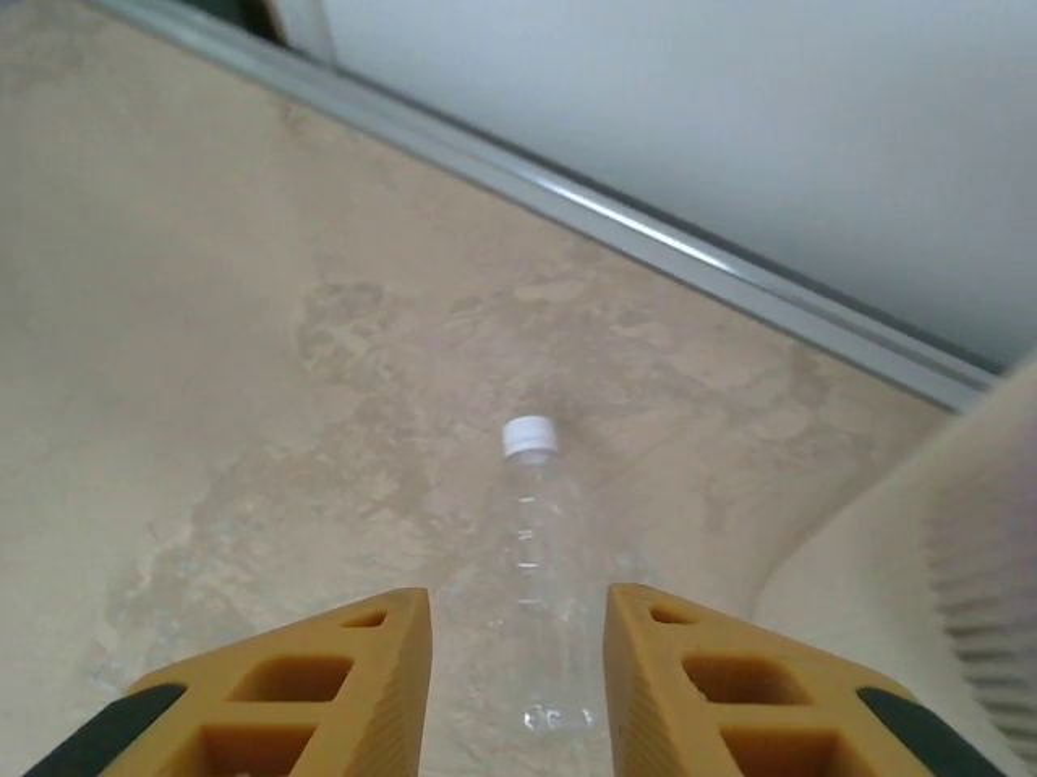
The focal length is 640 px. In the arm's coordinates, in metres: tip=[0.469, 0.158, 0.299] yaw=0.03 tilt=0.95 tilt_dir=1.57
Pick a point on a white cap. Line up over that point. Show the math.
White cap: pixel (530, 436)
Where the gripper would land: (506, 690)
Gap right in the picture ≈ 0.013 m
Gap up in the picture ≈ 0.129 m
Picture right, in the arm's axes = (cos(yaw), sin(yaw)) = (cos(0.03), sin(0.03)) = (1.000, 0.030)
Picture up, in the arm's axes = (-sin(yaw), cos(yaw)) = (-0.030, 1.000)
Move = gap right × picture right + gap up × picture up = 0.013 × (1.000, 0.030) + 0.129 × (-0.030, 1.000) = (0.009, 0.129) m
Target = tip + move = (0.469, 0.158) + (0.009, 0.129) = (0.478, 0.287) m
Distance to move = √(0.009² + 0.129²) = 0.129 m
Lined up before moving (within 0.02 m)? 0.129 ≥ 0.02, so no
